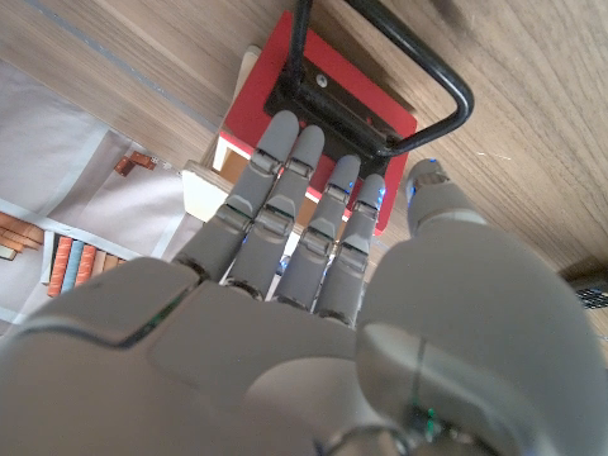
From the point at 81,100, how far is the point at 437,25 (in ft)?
1.863

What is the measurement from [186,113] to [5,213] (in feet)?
1.286

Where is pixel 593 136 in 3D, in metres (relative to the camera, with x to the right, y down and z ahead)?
(0.177, -0.052, 0.172)

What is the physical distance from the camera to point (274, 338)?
0.062 m

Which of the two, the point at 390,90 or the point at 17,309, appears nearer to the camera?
the point at 390,90

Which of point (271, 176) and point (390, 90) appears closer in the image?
point (271, 176)

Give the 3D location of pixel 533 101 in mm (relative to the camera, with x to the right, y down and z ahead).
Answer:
(138, -70, 170)

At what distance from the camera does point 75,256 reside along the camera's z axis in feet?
1.703

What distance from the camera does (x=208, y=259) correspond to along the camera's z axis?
0.094 metres

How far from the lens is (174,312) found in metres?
0.063

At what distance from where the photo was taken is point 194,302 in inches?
2.59

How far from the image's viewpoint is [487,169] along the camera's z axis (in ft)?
0.759

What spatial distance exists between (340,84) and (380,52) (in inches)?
1.38

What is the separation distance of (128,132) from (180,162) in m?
0.097

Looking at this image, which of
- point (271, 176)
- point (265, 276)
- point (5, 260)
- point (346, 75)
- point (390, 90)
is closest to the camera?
point (265, 276)

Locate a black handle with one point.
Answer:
(423, 60)

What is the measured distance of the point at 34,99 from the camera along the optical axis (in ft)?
1.659

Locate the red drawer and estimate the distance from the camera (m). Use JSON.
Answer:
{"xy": [313, 95], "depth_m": 0.164}

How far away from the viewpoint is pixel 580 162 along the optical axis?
19.1 centimetres
